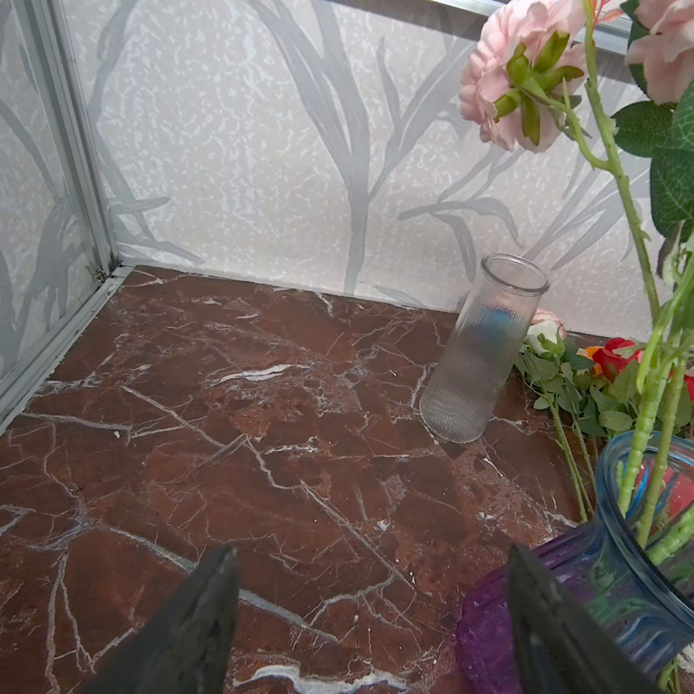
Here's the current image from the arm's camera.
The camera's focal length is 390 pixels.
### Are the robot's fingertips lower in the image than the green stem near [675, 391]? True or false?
True.

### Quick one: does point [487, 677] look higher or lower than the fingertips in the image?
Lower.

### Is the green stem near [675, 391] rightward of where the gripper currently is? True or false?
True.

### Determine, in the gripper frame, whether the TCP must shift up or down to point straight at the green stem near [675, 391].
Down.

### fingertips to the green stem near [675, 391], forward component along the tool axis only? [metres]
0.104 m.

